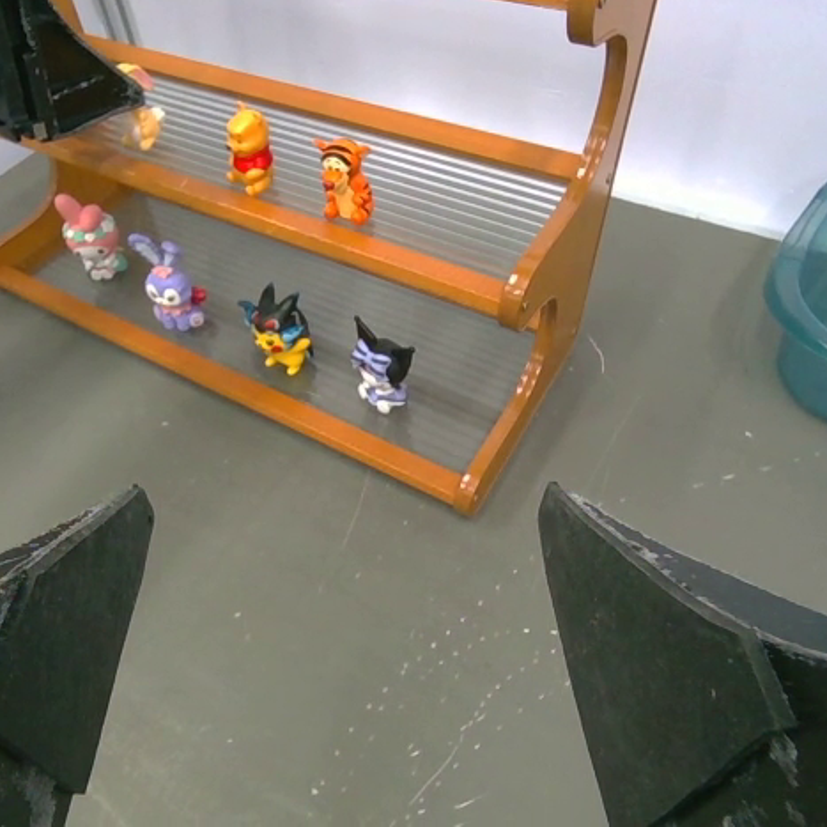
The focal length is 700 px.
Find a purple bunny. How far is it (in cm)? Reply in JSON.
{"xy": [177, 300], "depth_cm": 53.6}
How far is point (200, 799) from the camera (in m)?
0.366
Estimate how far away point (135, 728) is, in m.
0.392
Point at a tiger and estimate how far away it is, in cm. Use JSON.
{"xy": [347, 188], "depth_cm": 39.9}
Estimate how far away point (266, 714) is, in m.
0.391
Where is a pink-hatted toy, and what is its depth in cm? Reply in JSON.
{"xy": [91, 234], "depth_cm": 57.4}
